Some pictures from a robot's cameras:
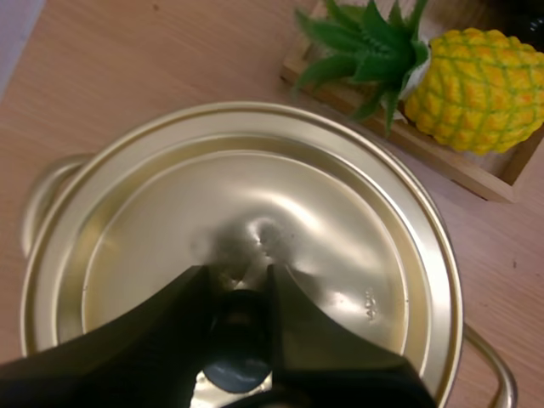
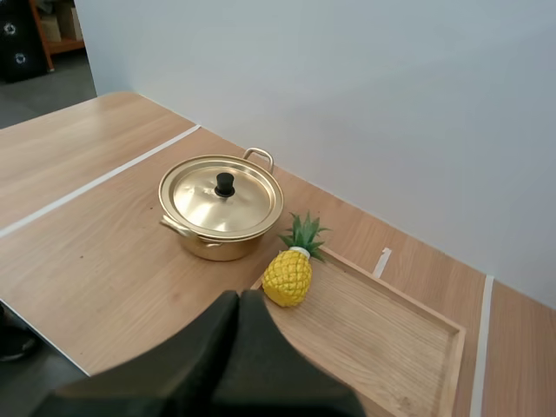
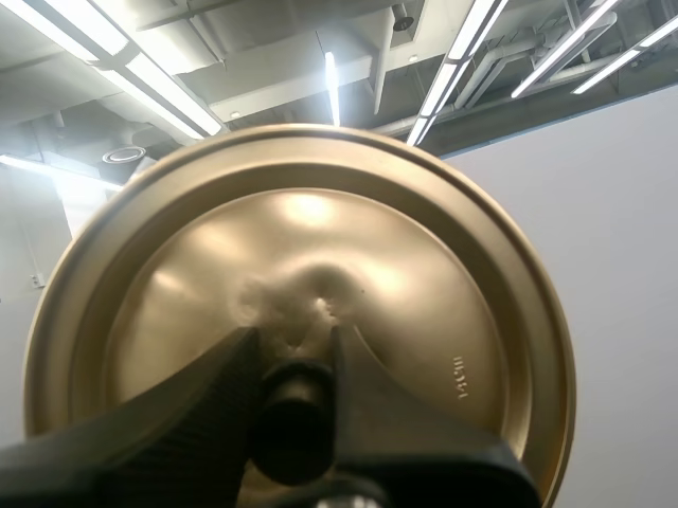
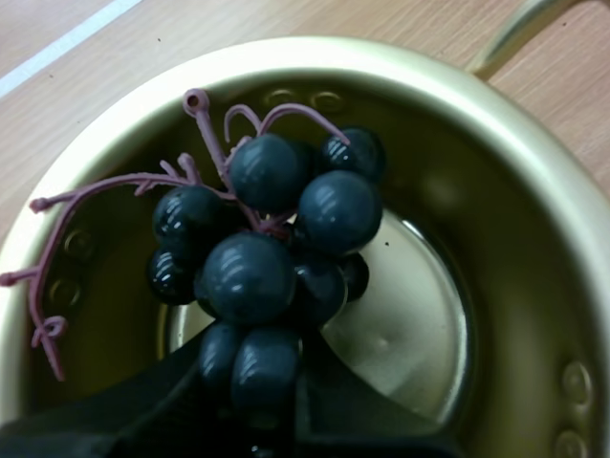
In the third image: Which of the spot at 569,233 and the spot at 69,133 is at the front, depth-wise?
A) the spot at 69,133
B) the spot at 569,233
B)
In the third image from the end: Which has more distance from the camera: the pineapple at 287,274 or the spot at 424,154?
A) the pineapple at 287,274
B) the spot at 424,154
B)
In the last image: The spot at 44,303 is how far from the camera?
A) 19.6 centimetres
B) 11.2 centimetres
B)
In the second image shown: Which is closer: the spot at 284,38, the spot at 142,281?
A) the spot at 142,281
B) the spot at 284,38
A)
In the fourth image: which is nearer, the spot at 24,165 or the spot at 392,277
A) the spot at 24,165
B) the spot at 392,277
B)
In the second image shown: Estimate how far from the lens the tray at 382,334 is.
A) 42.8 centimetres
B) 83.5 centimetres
A)
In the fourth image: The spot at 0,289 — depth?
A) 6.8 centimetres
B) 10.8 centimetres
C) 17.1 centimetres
B)
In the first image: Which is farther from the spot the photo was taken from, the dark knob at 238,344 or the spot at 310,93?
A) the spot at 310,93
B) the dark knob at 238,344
A)
